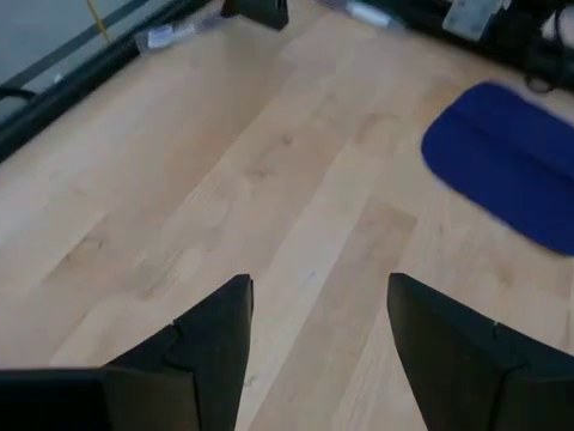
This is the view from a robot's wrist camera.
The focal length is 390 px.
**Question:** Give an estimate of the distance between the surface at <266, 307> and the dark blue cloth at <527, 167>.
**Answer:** 30.9 cm

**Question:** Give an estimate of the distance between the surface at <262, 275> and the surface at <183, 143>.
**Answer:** 15.6 cm

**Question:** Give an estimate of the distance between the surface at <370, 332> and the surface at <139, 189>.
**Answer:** 22.8 cm

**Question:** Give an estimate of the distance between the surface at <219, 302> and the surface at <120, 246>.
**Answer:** 25.4 cm

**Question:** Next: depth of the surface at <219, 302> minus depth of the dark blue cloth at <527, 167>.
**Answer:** -31.6 cm

